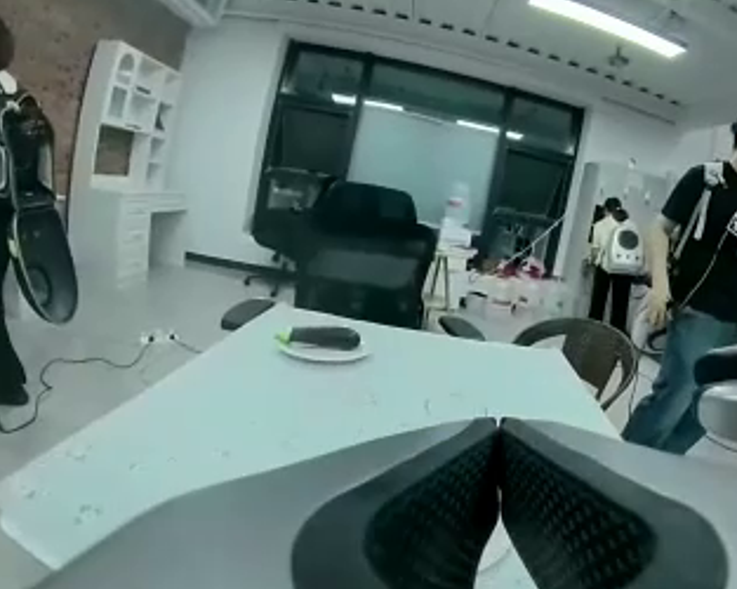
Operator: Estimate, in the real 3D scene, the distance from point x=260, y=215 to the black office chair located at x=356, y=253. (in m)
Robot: 3.06
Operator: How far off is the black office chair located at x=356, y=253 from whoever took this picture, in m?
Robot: 1.27
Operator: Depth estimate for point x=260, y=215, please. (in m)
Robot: 4.01
